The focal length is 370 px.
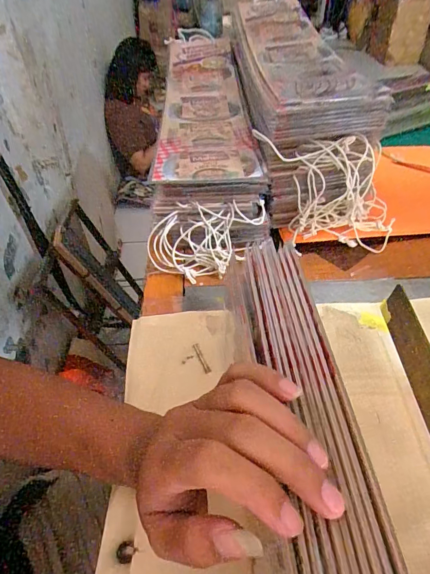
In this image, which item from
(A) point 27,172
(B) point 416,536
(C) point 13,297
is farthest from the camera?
(A) point 27,172

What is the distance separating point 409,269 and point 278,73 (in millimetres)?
355

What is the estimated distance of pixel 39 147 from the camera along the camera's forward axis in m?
1.155

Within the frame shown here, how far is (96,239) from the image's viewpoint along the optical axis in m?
1.360

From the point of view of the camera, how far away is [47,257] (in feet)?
3.567

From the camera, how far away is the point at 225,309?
1.409 feet

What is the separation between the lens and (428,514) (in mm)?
285

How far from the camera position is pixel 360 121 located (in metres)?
0.408

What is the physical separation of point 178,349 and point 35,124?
106.4cm

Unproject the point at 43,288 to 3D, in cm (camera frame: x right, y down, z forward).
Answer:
(-51.3, 0.5, 109.9)

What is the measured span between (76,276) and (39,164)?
37.3 cm

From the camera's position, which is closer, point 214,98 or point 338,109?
point 338,109

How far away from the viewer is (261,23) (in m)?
0.674

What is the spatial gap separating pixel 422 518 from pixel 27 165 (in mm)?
1259

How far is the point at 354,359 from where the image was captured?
0.380 m

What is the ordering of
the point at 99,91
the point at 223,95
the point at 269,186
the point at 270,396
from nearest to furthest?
1. the point at 270,396
2. the point at 269,186
3. the point at 223,95
4. the point at 99,91

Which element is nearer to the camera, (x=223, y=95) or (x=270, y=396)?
(x=270, y=396)

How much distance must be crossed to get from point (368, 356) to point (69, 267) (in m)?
0.946

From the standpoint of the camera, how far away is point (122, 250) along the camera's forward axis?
81.40 inches

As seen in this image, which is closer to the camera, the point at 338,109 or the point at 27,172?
the point at 338,109

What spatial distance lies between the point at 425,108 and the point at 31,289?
1109 millimetres

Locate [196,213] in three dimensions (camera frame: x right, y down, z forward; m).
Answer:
(-0.023, -0.092, 0.460)

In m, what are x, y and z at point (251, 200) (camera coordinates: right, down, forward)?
(0.045, -0.106, 0.453)
